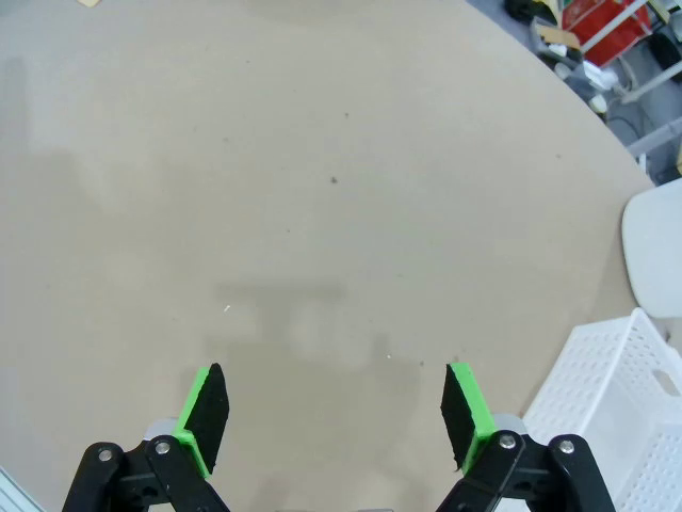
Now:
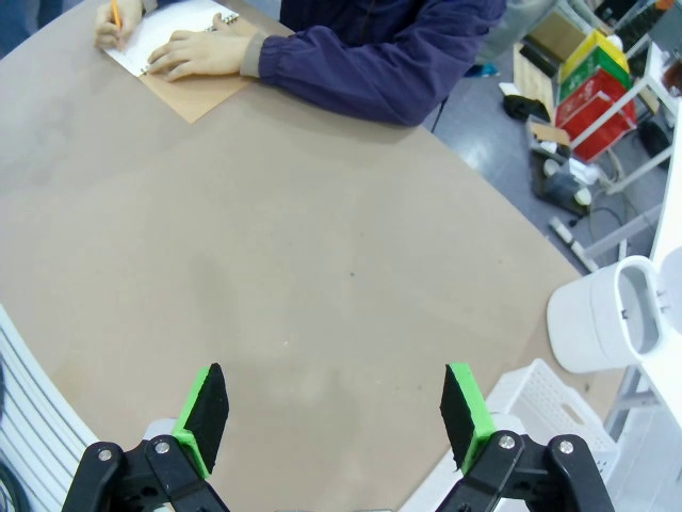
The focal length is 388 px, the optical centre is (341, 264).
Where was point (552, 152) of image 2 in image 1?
[562, 55]
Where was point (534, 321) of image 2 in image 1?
[607, 245]
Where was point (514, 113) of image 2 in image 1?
[517, 15]
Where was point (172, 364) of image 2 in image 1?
[63, 355]
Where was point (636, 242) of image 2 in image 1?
[655, 156]
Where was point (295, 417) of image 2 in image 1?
[256, 427]
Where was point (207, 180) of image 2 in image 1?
[103, 69]
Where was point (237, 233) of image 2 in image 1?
[142, 135]
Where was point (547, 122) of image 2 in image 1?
[553, 24]
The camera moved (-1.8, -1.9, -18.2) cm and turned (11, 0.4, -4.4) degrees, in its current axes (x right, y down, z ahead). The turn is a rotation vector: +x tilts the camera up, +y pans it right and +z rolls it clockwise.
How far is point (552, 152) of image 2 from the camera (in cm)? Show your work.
Same point in image 1: (562, 55)
Lens distortion: too large to triangulate
Depth ≈ 170.7 cm
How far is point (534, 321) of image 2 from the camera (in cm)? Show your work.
Same point in image 1: (607, 245)
Lens distortion: too large to triangulate
Depth ≈ 48.5 cm
